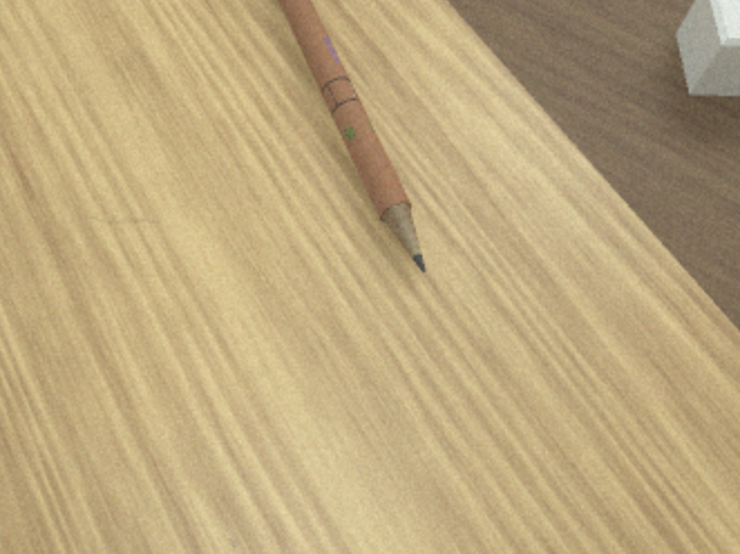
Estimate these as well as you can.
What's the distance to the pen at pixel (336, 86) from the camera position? roughly 0.235m
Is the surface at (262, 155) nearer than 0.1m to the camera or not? no
